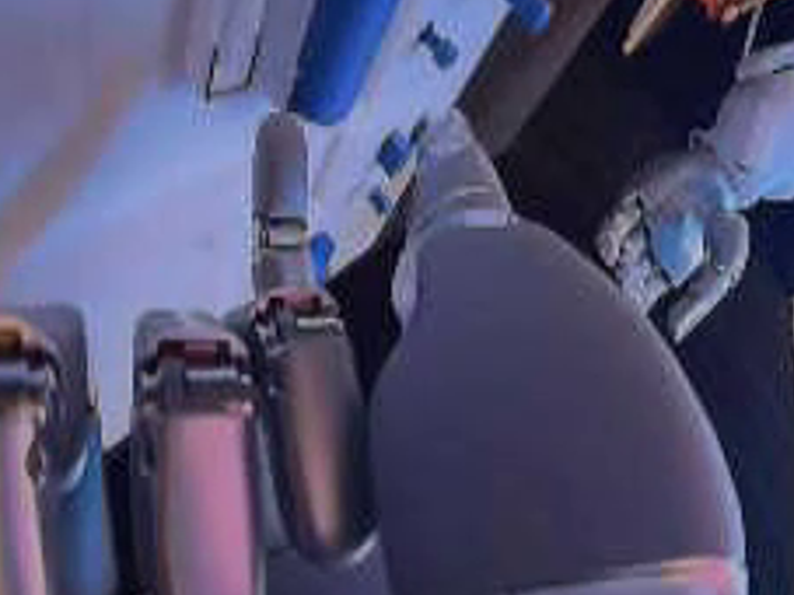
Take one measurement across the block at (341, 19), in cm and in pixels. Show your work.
Physical size ≈ 2.3 cm
Edge pixels: (316, 10), (382, 35)
Size in the image = sqrt((382 - 316)^2 + (35 - 10)^2) = 71 px
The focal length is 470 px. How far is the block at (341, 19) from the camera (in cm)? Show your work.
Distance from the camera = focal length * physical size / size in the image = 470 * 2.3 / 71 = 15.2 cm
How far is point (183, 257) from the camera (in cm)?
22.5
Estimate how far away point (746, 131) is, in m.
0.323
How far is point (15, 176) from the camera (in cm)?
11.6
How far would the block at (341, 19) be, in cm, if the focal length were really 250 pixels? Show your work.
Distance from the camera = focal length * physical size / size in the image = 250 * 2.3 / 71 = 8.1 cm
